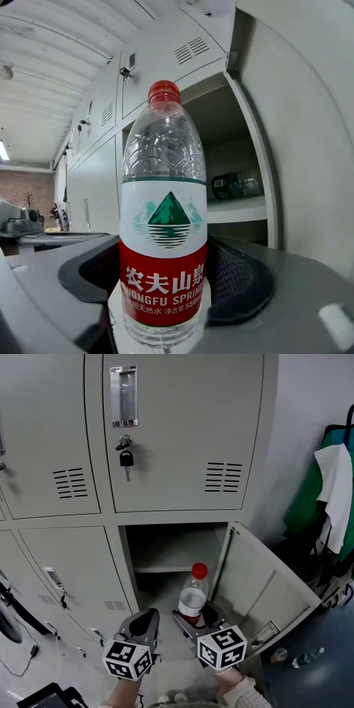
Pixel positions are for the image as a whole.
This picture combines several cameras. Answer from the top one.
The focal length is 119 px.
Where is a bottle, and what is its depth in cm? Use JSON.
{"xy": [164, 208], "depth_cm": 6.1}
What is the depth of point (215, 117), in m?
0.29
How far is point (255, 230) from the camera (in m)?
0.39
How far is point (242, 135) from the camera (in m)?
0.41
